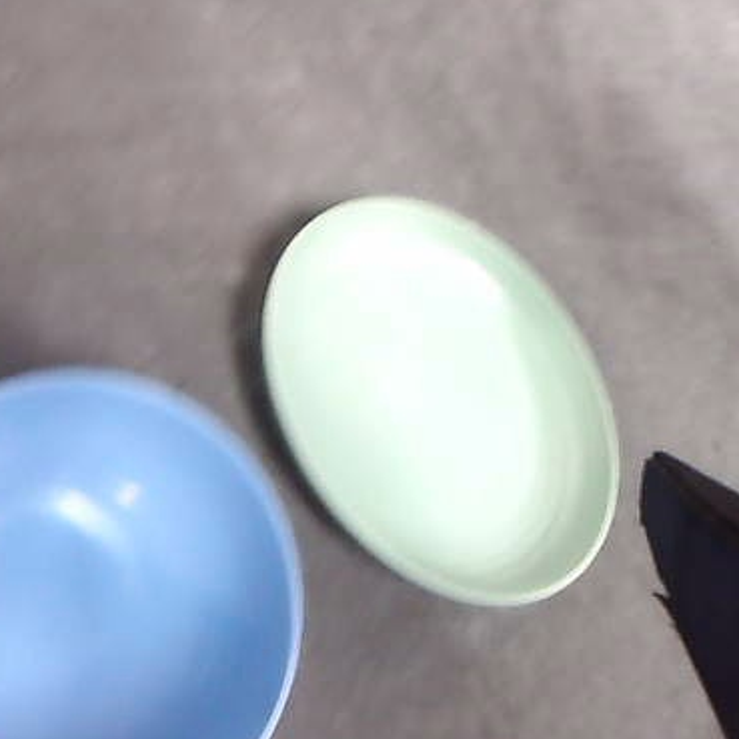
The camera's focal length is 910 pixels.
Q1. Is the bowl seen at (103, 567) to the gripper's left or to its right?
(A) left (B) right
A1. A

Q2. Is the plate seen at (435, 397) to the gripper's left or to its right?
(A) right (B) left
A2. A

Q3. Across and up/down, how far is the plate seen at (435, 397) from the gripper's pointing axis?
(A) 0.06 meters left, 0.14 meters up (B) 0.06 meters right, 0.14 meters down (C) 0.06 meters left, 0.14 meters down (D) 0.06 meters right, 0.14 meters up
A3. B

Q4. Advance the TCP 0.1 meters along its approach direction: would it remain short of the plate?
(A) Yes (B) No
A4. A

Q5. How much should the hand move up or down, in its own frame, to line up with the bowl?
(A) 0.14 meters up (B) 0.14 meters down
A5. B

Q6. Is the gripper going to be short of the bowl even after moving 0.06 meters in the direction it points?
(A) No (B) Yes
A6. B

